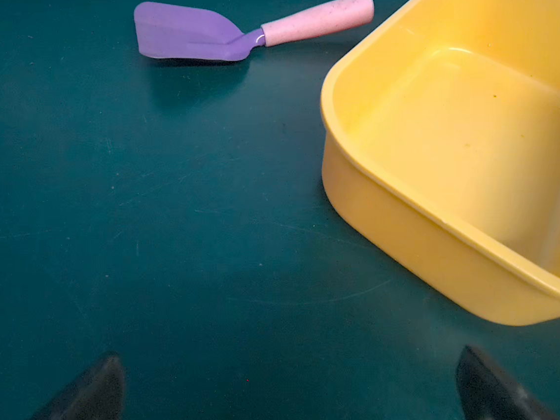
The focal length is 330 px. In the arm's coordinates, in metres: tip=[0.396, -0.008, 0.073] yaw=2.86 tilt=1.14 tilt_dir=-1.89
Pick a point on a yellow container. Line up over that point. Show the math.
Yellow container: pixel (508, 160)
Where the gripper would land: (276, 392)
Gap right in the picture ≈ 0.158 m
Gap up in the picture ≈ 0.127 m
Picture right, in the arm's axes = (cos(yaw), sin(yaw)) = (cos(2.86), sin(2.86)) = (-0.961, 0.278)
Picture up, in the arm's axes = (-sin(yaw), cos(yaw)) = (-0.278, -0.961)
Move = gap right × picture right + gap up × picture up = 0.158 × (-0.961, 0.278) + 0.127 × (-0.278, -0.961) = (-0.187, -0.078) m
New position = tip + move = (0.396, -0.008) + (-0.187, -0.078) = (0.209, -0.086) m
Distance to move = √((-0.187)² + (-0.078)²) = 0.203 m
Already lined up (within 0.02 m)? 0.203 ≥ 0.02, so no
